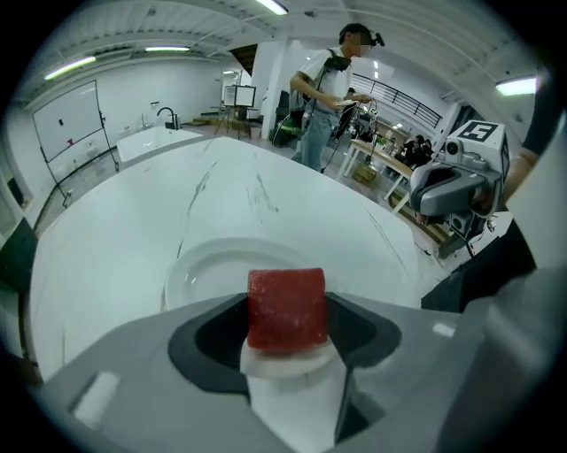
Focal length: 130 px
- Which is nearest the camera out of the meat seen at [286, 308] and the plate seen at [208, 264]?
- The meat
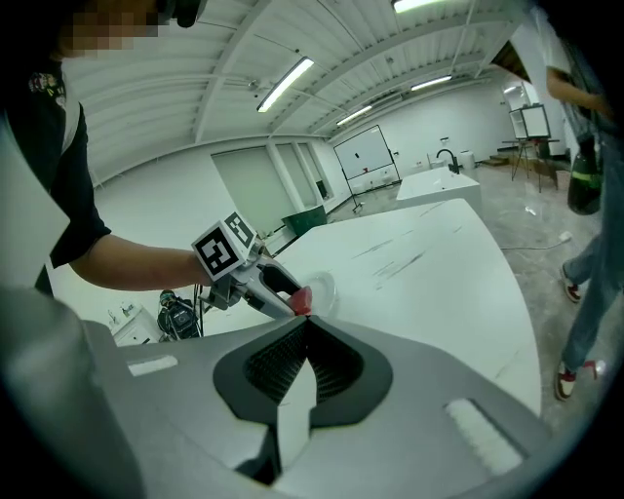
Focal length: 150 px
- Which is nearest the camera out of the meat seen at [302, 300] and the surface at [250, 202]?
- The meat seen at [302, 300]
